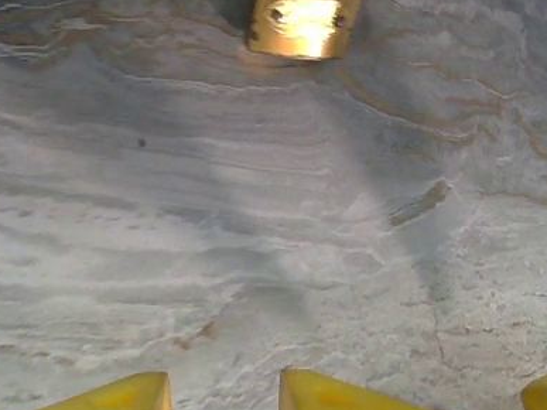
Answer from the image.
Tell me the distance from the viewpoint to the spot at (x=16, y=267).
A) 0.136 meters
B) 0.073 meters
A
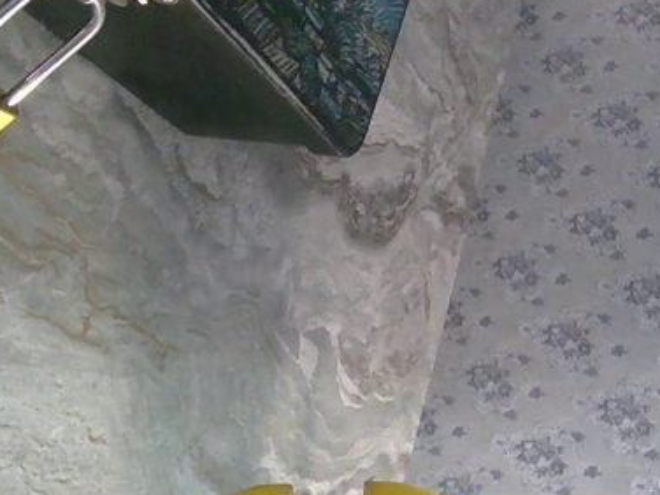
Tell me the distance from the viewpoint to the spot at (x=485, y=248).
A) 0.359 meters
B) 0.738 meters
B
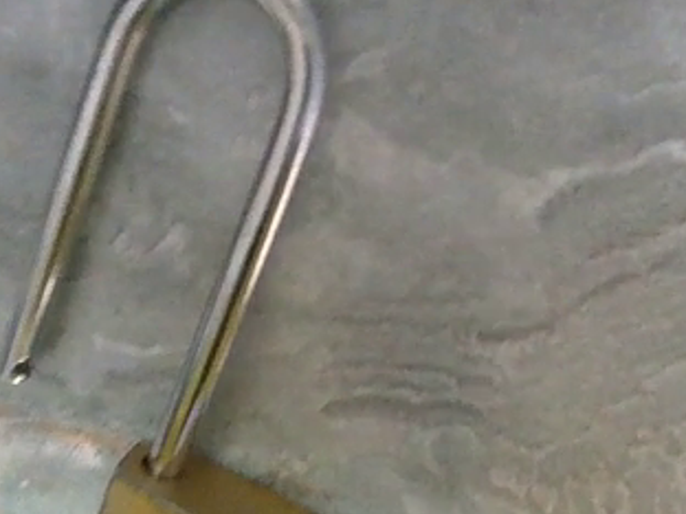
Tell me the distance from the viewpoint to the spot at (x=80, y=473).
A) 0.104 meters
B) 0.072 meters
A
